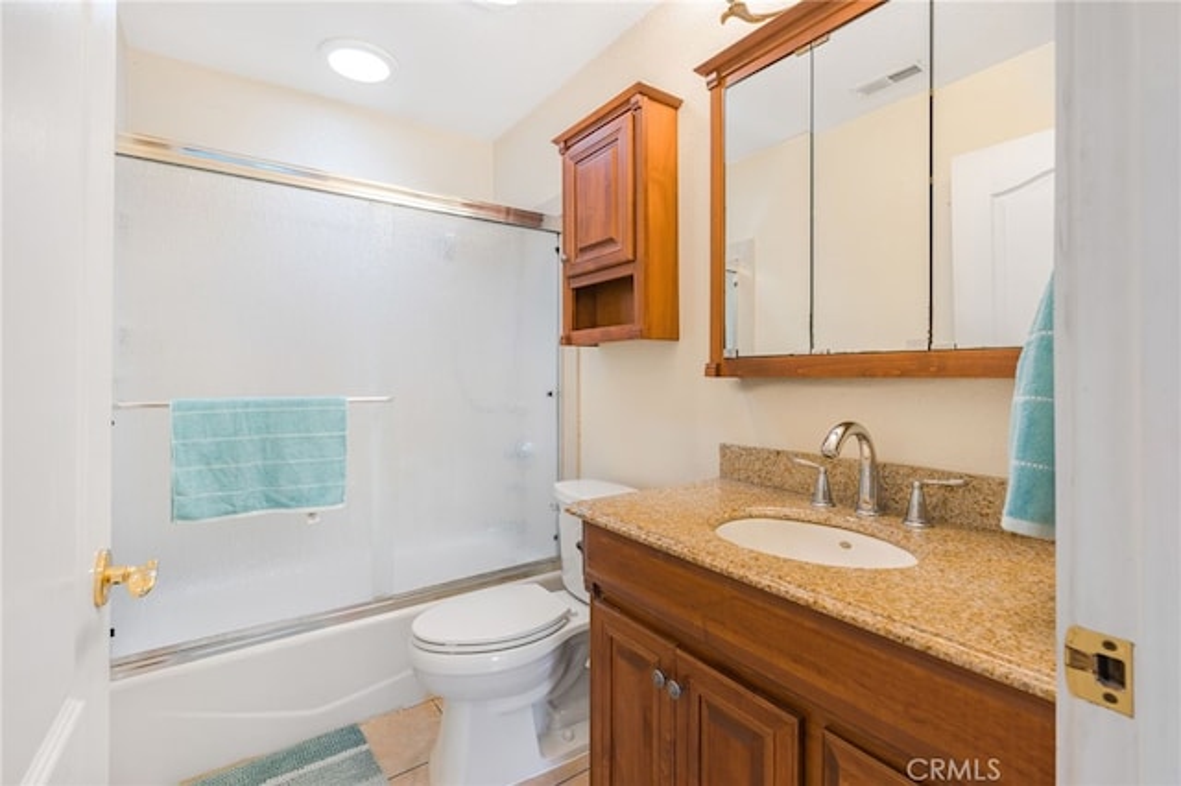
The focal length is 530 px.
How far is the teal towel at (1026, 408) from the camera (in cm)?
62.7
